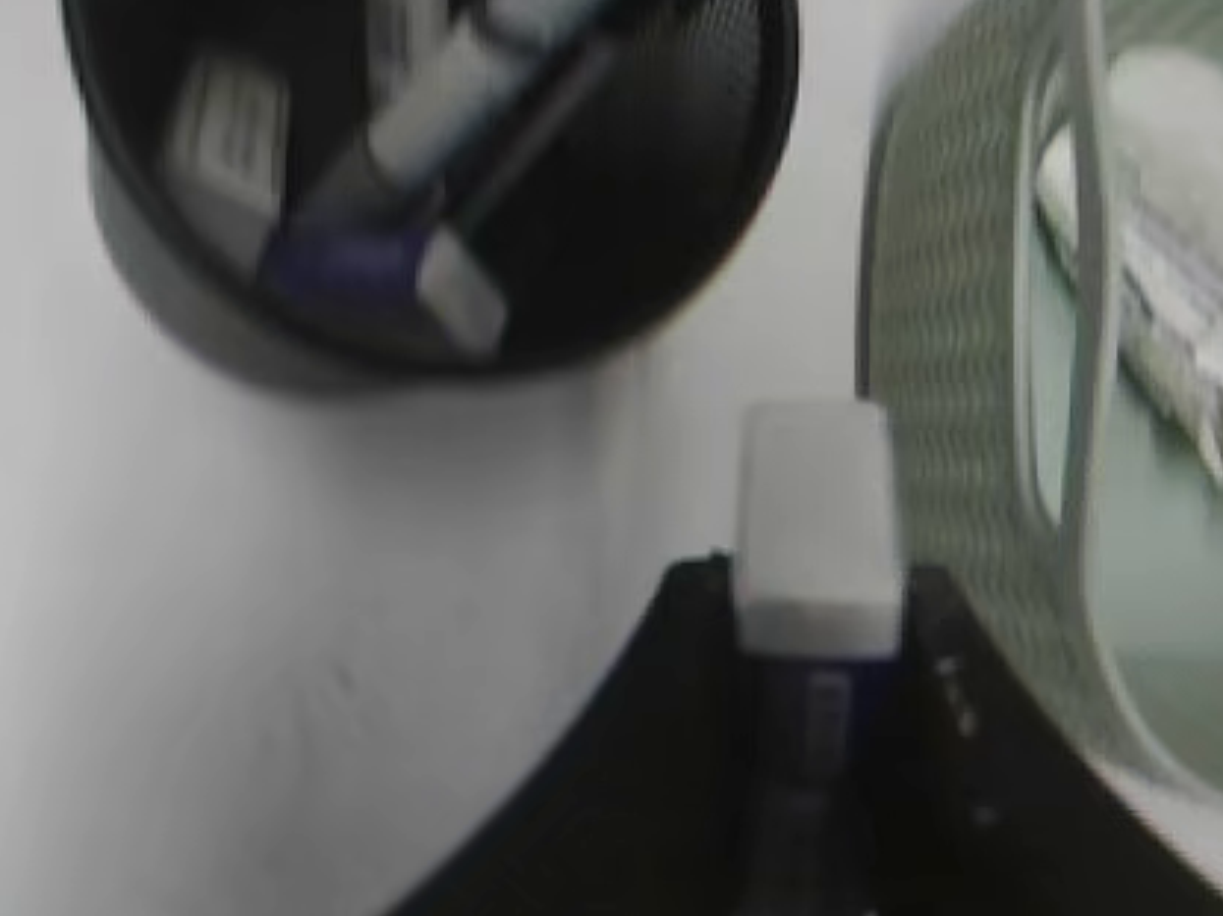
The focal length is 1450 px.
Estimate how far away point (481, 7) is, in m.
0.18
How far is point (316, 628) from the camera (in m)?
0.24
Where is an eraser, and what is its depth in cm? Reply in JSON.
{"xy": [817, 487], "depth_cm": 10.6}
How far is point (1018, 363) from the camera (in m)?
0.21
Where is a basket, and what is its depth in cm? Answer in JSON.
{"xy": [968, 369], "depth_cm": 22.6}
